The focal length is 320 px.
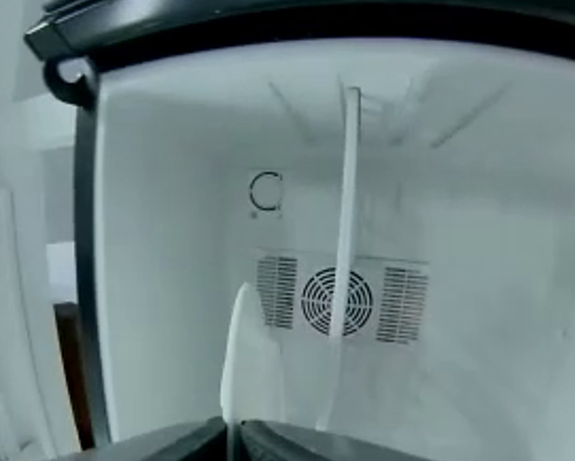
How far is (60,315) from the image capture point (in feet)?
6.991

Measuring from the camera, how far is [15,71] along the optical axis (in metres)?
1.558

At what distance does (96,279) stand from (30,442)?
3050 millimetres

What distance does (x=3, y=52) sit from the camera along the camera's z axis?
1538mm

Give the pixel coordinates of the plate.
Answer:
[238,345]

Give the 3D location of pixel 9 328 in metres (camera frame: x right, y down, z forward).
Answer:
(-1.927, 0.660, 1.670)

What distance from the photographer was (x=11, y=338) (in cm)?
167.5

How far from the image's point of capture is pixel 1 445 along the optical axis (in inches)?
61.68

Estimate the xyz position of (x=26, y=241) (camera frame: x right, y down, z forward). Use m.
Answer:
(-1.753, 0.037, 1.745)

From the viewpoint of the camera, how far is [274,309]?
381 millimetres

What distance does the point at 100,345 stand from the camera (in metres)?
0.224

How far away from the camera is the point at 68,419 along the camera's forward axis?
201.3cm
